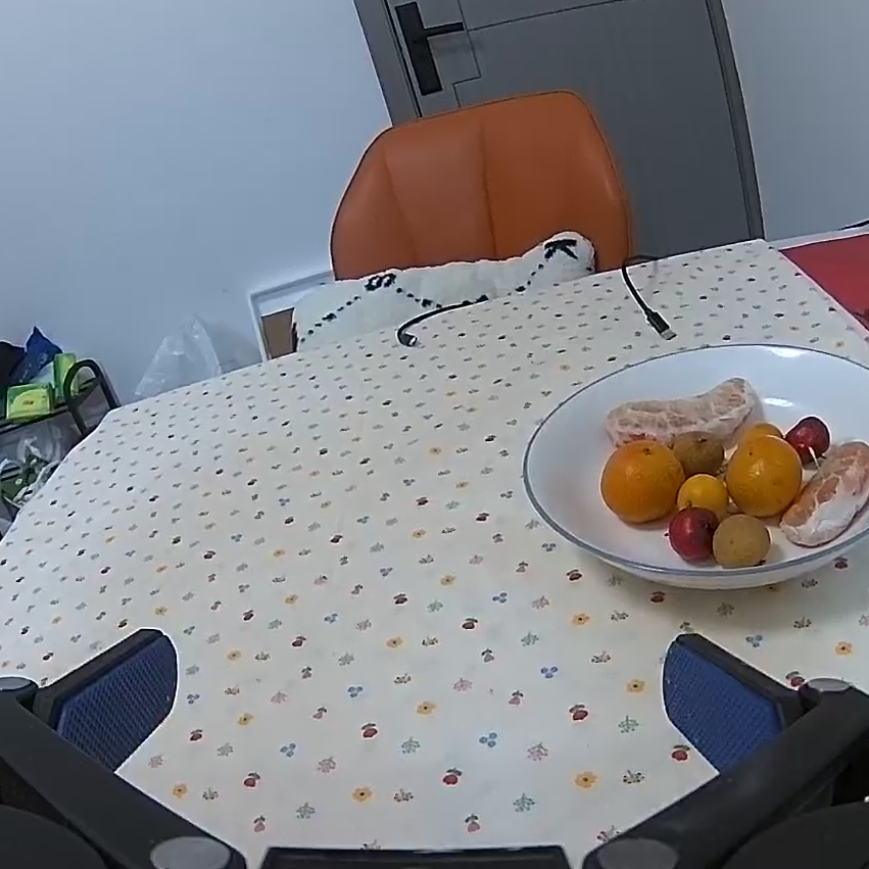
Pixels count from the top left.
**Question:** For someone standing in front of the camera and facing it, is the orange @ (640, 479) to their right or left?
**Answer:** Left.

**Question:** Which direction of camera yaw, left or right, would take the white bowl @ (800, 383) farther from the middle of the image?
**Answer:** Left.

